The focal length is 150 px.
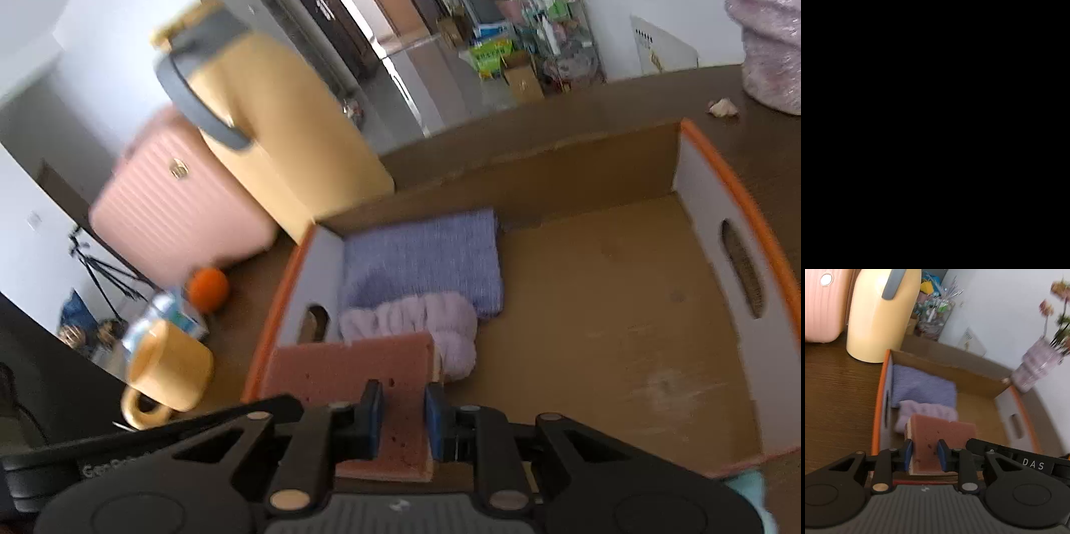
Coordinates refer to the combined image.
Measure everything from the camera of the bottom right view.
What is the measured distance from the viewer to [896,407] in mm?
250

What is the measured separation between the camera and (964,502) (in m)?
0.049

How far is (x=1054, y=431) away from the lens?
21.03 inches

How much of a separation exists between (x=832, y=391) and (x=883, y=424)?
0.144 meters

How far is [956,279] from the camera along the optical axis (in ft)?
5.414

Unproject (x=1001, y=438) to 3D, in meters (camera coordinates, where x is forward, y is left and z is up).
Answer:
(0.343, -0.159, -0.090)

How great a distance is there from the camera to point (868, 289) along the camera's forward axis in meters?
0.192

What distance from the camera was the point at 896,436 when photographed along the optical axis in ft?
0.748

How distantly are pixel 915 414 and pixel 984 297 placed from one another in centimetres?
149.6

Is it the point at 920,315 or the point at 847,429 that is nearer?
the point at 847,429

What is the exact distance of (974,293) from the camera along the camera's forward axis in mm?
1297

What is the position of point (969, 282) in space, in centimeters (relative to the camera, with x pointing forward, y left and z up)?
(137.8, -40.9, 140.5)

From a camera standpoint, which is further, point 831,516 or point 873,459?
point 873,459

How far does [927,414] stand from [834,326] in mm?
288

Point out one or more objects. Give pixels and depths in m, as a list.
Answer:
- box (878,412): 0.174 m
- sponge (938,429): 0.167 m

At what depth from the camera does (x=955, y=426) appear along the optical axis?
182 millimetres

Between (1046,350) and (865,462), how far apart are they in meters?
0.625

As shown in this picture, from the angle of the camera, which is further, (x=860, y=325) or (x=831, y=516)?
(x=860, y=325)
